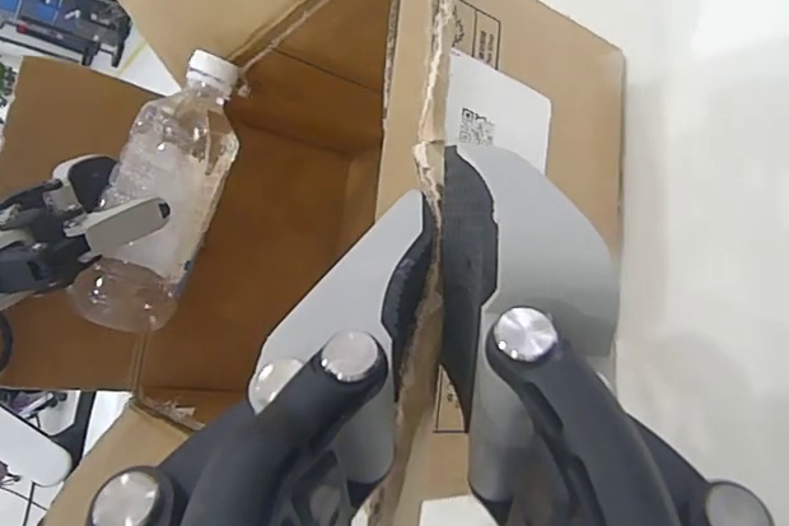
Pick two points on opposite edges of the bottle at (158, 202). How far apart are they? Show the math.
Physical span ≈ 17.9 cm
Edge pixels: (109, 326), (217, 58)
Apparent span = √((217 - 109)² + (326 - 58)²) = 289 px
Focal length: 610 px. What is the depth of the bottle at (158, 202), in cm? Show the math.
Distance = focal length × physical span / apparent span = 610 × 17.9 / 289 = 37.8 cm
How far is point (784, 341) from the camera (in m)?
0.256
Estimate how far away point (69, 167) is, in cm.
40.1
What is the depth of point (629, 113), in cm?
34.6
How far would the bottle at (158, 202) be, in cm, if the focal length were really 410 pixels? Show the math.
Distance = focal length × physical span / apparent span = 410 × 17.9 / 289 = 25.4 cm
